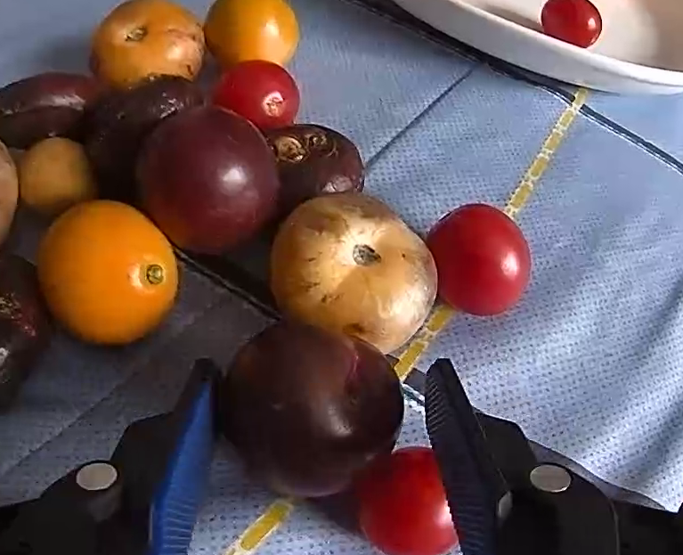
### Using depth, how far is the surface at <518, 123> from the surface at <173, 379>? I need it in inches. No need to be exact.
About 7 in, straight-line.

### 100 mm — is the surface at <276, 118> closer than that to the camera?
no

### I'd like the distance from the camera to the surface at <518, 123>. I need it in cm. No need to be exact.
Depth: 22 cm.

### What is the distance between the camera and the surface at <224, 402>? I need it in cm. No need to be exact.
Approximately 11 cm.

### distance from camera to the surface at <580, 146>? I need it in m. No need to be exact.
It's roughly 0.22 m from the lens.

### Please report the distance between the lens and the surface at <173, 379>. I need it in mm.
Approximately 139 mm.

